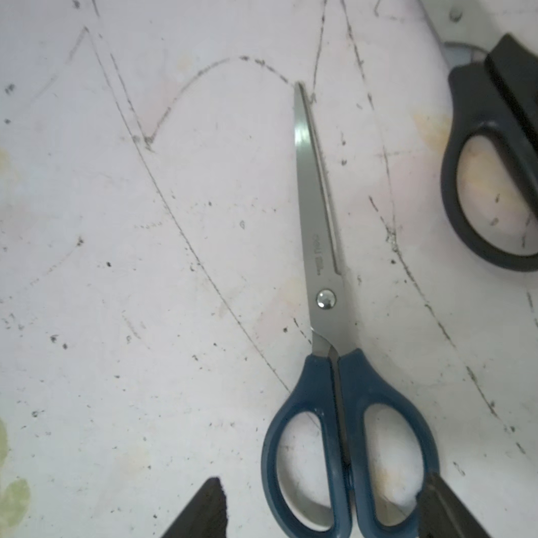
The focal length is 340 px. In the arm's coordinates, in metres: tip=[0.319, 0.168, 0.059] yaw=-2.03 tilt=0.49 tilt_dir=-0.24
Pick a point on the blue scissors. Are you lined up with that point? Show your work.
Blue scissors: pixel (324, 295)
Going straight down, the gripper lands at: (331, 444)
Error right in the image ~ -0.004 m
Error up in the image ~ 0.051 m
Image right, in the arm's axes = (cos(yaw), sin(yaw)) = (cos(-2.03), sin(-2.03)) = (-0.443, -0.896)
Image up, in the arm's axes = (-sin(yaw), cos(yaw)) = (0.896, -0.443)
Move = error right * image right + error up * image up = -0.004 * (-0.443, -0.896) + 0.051 * (0.896, -0.443) = (0.047, -0.019) m
New position = tip + move = (0.319, 0.168) + (0.047, -0.019) = (0.366, 0.149) m
Length of the move = sqrt(0.047**2 + (-0.019)**2) = 0.051 m
Lined up (within 0.02 m)? 0.051 >= 0.02, so no
